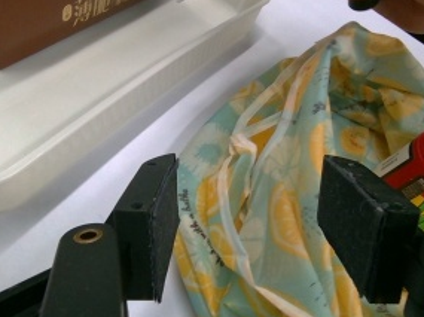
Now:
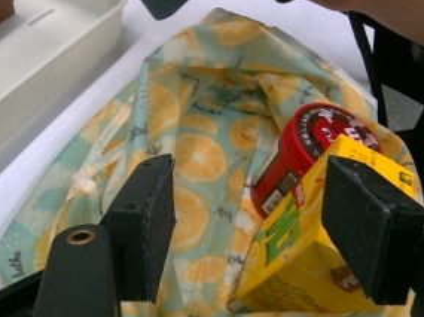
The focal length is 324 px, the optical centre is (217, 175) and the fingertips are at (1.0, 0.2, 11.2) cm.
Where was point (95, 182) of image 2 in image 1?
[255, 145]
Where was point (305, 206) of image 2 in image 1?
out of view
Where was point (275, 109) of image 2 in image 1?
[392, 123]
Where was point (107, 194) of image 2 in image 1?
[266, 158]
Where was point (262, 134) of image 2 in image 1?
[368, 145]
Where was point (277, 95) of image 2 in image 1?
[400, 111]
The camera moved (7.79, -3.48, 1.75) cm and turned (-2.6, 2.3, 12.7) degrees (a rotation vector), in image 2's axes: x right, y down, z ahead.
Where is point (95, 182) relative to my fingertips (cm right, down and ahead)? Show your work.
In image 1: (255, 145)
Lens distortion: small
Corrected for the turn = (255, 145) rotated by (2.6, -2.3, -12.7) degrees = (233, 124)
Disparity in x = 233 - 95 = 138 px
Pixels from centre = 233 - 217 = 16 px
Depth = (focal length · move right - pixels from centre · move ahead) / disparity = (324 · 7.79 - 16 · 1.75) / 138 = (2523.96 - 28) / 138 = 2495.96 / 138 = 18.1 cm
Right of the camera = (x - centre x) · depth / focal length = (95 - 217) · 18.1 / 324 = -6.8 cm
Down from the camera = (y - centre y) · depth / focal length = (182 - 175) · 18.1 / 324 = 0.4 cm
From the fingertips = (right, down, depth) - fingertips = (-6.8, 0.4, 18.1) - (1.0, 0.2, 11.2) = (-7.8, 0.2, 6.9) cm
Between the fingers? no
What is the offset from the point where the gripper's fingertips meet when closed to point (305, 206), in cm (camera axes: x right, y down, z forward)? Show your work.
In image 1: out of view, so can't triangulate
Depth ≈ 16.0 cm
Right of the camera = (x - centre x) · depth / focal length = (305 - 217) · 16.0 / 324 = 4.3 cm
Down from the camera = (y - centre y) · depth / focal length = (206 - 175) · 16.0 / 324 = 1.5 cm
From the fingertips = (right, down, depth) - fingertips = (4.3, 1.5, 16.0) - (1.0, 0.2, 11.2) = (3.3, 1.3, 4.8) cm
Between the fingers? no
